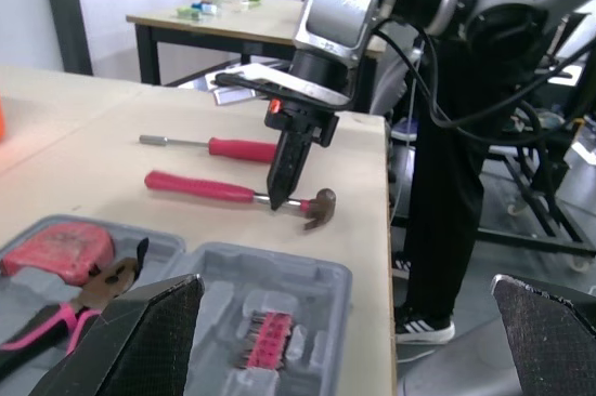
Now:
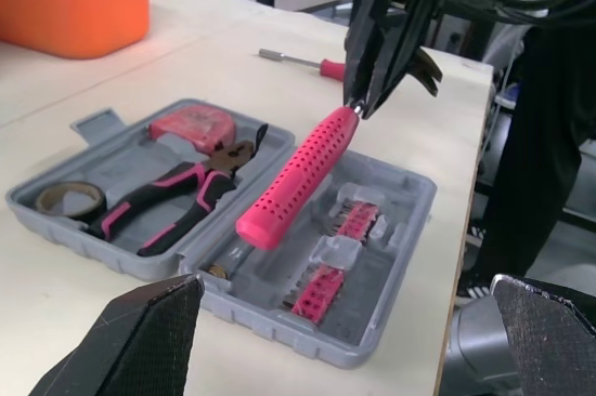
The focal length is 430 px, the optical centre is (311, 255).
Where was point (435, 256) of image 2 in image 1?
[365, 359]
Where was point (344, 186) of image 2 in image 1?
[249, 296]
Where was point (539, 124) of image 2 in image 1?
[436, 160]
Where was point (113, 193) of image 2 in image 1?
out of view
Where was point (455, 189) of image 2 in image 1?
[372, 266]
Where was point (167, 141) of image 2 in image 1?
[25, 278]
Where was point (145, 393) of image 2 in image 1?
on the gripper
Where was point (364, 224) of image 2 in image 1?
[278, 344]
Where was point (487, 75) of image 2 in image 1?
[379, 126]
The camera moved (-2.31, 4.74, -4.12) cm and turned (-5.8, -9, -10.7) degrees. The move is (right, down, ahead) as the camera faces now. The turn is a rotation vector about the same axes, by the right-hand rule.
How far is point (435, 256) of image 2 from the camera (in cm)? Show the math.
In image 1: (365, 359)
Lens distortion: small
Without the rotation = (365, 359) rotated by (5.8, 9, 10.7) degrees = (417, 331)
Shift in y = 331 - 256 = 75 px
Pixels from centre = 331 - 255 = 76 px
Depth = (focal length * move down - pixels from centre * move ahead) / shift = (430 * 4.74 - 76 * (-4.12)) / 75 = (2038.2 - (-313.12)) / 75 = 2351.32 / 75 = 31.4 cm
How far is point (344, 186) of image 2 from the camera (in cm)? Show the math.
In image 1: (249, 296)
Lens distortion: small
Without the rotation = (249, 296) rotated by (5.8, 9, 10.7) degrees = (314, 247)
Shift in y = 247 - 186 = 61 px
Pixels from centre = 247 - 255 = -8 px
Depth = (focal length * move down - pixels from centre * move ahead) / shift = (430 * 4.74 - (-8) * (-4.12)) / 61 = (2038.2 - 32.96) / 61 = 2005.24 / 61 = 32.9 cm
